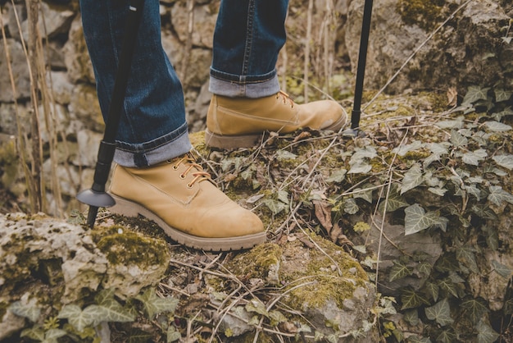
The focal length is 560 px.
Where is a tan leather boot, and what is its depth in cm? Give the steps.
Location: (185, 205)
Endpoints: (113, 174), (264, 240)
Apparent size = sqrt((264 - 113)^2 + (240 - 174)^2) = 165 px
True size ≈ 28.6 cm
Distance = focal length * true size / apparent size = 560 * 28.6 / 165 = 97.1 cm
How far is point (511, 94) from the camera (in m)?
1.221
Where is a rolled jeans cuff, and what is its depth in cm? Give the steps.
Location: (153, 149)
Endpoints: (114, 160), (189, 140)
Apparent size = sqrt((189 - 114)^2 + (160 - 140)^2) = 78 px
True size ≈ 13.2 cm
Distance = focal length * true size / apparent size = 560 * 13.2 / 78 = 94.8 cm
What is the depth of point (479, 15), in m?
1.261
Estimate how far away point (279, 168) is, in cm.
117.5
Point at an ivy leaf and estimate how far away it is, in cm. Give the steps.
Location: (421, 219)
Endpoints: (404, 219), (447, 221)
Apparent size = sqrt((447 - 404)^2 + (221 - 219)^2) = 43 px
True size ≈ 7.8 cm
Distance = focal length * true size / apparent size = 560 * 7.8 / 43 = 101.6 cm
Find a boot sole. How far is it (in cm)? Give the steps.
Location: (183, 236)
Endpoints: (109, 208), (265, 241)
Apparent size = sqrt((265 - 109)^2 + (241 - 208)^2) = 159 px
True size ≈ 27.4 cm
Distance = focal length * true size / apparent size = 560 * 27.4 / 159 = 96.5 cm
